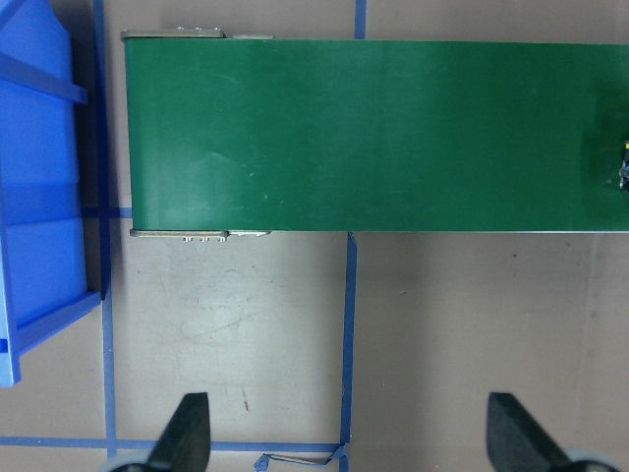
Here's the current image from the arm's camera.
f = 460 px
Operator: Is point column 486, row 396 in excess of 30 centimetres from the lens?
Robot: yes
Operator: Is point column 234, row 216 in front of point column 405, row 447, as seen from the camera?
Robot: yes
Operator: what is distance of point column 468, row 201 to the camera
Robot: about 37.2 centimetres
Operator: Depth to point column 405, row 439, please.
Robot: about 47.3 centimetres
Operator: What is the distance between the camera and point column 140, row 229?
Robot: about 37.1 centimetres
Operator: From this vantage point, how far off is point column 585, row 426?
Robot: about 47.4 centimetres
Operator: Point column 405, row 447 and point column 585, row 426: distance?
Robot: about 18.9 centimetres
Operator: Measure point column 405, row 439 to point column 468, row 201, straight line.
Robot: about 26.1 centimetres
